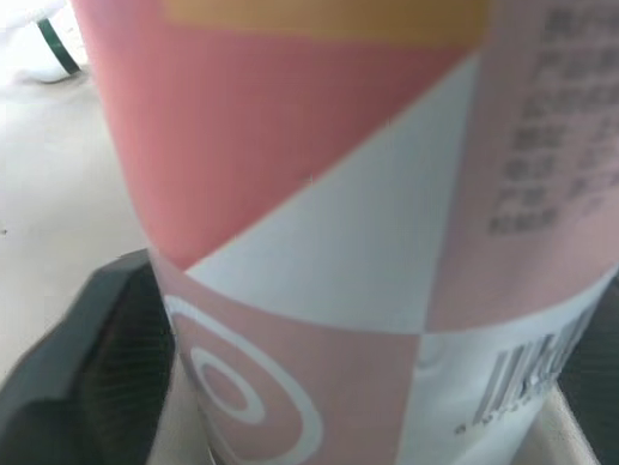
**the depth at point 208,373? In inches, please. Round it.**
Approximately 2 inches.

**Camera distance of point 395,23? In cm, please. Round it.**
Looks like 3 centimetres.

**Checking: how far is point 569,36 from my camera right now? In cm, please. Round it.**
I'd estimate 3 centimetres.

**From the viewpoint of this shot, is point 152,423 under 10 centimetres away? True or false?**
True.

